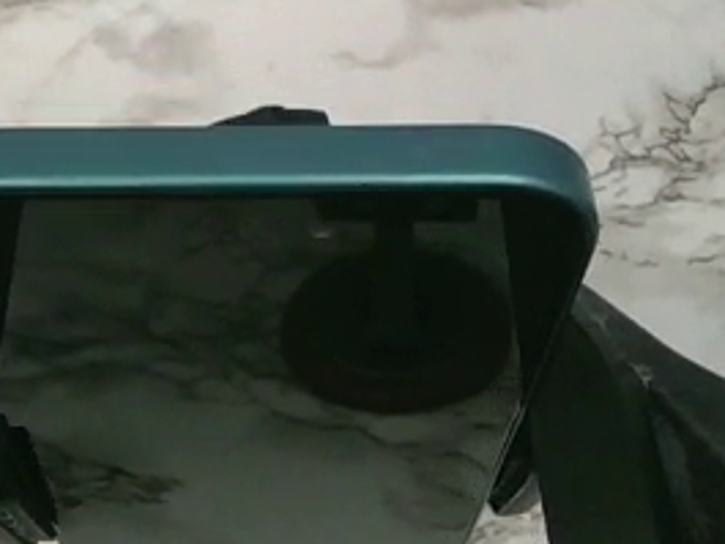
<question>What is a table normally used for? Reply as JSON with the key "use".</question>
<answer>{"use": "supporting objects on a flat surface"}</answer>
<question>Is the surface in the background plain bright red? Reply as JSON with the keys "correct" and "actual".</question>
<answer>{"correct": false, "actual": "The surface is pale with darker marble-like veins."}</answer>
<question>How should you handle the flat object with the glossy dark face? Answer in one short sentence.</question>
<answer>Grip it gently by its edges so the glossy face isn't scratched or cracked.</answer>
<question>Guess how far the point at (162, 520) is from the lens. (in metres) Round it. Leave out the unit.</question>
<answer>0.17</answer>
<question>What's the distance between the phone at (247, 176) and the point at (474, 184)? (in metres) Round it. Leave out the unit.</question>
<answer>0.02</answer>
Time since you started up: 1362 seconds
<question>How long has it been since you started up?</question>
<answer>1362 seconds</answer>
